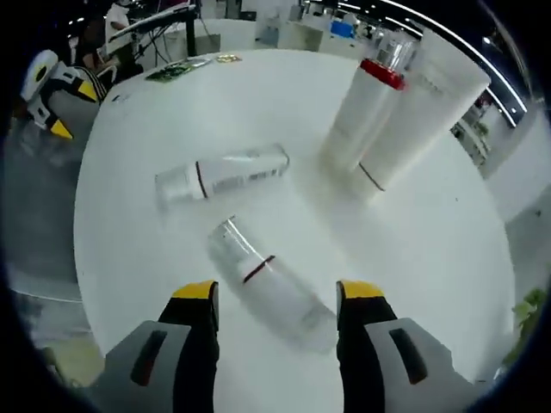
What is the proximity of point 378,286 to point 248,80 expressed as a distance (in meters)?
0.381

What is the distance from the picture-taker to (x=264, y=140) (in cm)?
20.6

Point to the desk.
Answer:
(482, 258)

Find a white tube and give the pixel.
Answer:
[422,107]

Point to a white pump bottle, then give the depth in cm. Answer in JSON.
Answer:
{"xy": [362, 112], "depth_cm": 13.2}

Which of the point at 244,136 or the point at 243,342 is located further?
the point at 244,136

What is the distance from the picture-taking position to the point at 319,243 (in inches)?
6.06

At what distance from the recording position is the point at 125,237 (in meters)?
0.123

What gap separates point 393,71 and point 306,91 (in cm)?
23.3

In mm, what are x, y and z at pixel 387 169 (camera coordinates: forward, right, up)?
(142, 100, 31)

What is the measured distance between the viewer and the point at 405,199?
202 mm

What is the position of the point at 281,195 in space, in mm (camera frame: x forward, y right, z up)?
(171, 4, 7)

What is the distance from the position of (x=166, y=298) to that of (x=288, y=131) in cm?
22.6

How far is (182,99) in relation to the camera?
0.235 m

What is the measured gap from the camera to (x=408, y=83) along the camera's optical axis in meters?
0.088

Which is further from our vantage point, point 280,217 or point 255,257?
point 280,217

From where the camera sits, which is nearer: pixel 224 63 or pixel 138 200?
pixel 138 200

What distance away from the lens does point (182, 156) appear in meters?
0.177

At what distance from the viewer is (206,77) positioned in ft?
0.940

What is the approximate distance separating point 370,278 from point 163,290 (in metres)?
0.181
